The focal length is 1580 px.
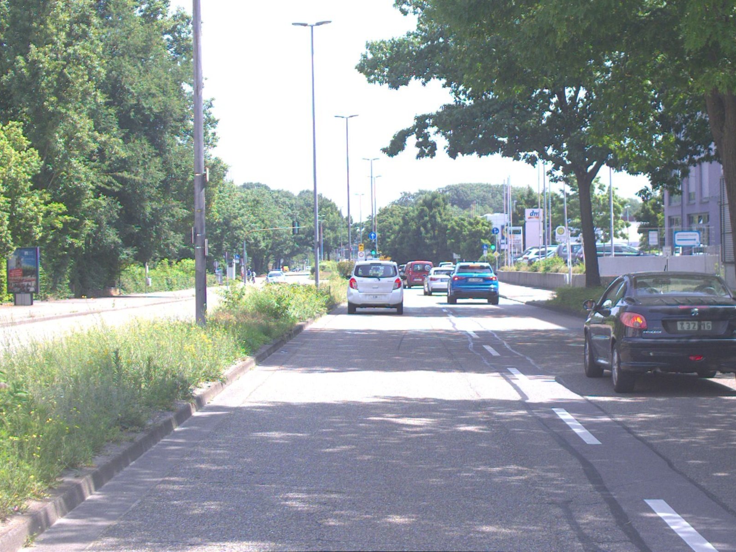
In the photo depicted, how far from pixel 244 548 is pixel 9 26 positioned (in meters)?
69.4

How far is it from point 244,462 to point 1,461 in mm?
3603

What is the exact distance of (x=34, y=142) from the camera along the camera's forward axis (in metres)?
59.9

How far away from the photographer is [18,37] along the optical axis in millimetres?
75590

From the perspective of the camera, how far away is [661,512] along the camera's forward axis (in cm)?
1022

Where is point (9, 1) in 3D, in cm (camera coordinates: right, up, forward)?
(-1753, 1334, 7714)

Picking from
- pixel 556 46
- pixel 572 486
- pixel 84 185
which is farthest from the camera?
pixel 84 185

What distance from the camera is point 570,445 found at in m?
13.8

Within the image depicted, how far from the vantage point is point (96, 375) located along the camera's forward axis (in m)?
15.2

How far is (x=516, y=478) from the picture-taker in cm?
1166

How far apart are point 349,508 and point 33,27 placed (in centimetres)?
6398

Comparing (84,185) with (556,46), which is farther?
(84,185)

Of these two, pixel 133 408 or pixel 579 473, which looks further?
pixel 133 408

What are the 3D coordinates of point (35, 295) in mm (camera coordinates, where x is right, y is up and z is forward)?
(-13584, -775, 64414)

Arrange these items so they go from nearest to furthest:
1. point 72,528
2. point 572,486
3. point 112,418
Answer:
1. point 72,528
2. point 572,486
3. point 112,418

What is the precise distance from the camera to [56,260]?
233ft

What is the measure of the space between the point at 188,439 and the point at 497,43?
14.3 metres

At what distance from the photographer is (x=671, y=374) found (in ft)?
54.7

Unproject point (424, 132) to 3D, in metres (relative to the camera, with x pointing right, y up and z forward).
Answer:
(1.76, 4.44, 48.96)

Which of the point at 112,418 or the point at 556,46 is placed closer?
the point at 112,418

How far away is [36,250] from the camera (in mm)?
68767

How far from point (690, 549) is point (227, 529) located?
8.74 feet

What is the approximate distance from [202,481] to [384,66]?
37719mm
